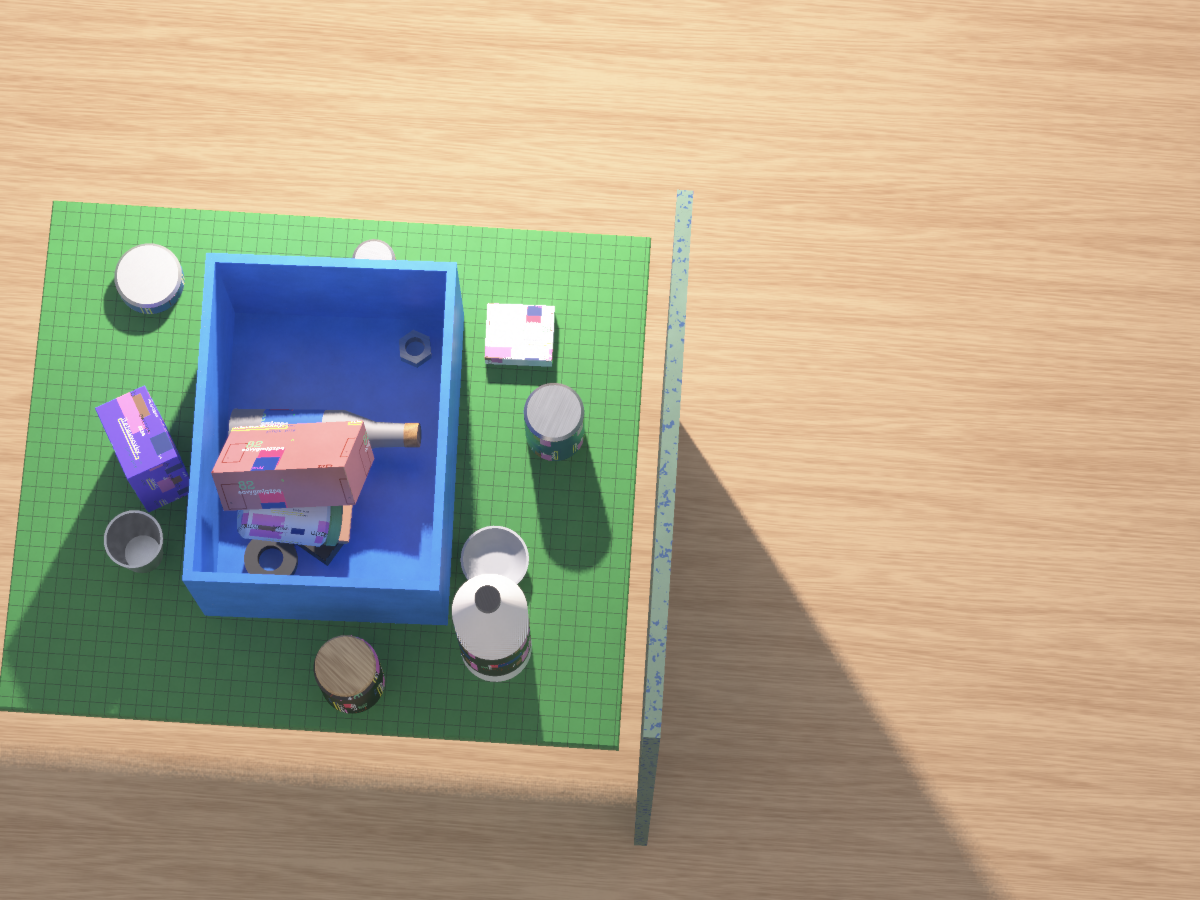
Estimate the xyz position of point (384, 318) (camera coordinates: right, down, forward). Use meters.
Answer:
(-0.272, -0.166, 4.016)

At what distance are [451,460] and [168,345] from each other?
0.42 m

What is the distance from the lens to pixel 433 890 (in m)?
4.76

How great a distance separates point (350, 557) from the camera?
3943mm

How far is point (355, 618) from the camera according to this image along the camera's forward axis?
3.91 m

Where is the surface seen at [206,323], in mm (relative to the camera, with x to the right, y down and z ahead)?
(-469, -151, 3789)

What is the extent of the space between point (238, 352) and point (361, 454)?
12.34 inches

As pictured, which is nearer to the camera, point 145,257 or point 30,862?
point 145,257

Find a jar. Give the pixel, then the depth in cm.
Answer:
(292, 525), 381.9 cm

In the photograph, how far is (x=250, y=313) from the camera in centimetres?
401.8

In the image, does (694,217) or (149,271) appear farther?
(694,217)

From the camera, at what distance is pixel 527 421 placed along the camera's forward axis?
3876 mm

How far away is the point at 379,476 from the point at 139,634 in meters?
0.35

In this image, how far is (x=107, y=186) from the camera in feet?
16.49

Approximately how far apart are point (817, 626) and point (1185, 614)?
1.847 feet

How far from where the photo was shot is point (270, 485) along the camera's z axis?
3756 millimetres

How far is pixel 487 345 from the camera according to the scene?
13.066ft
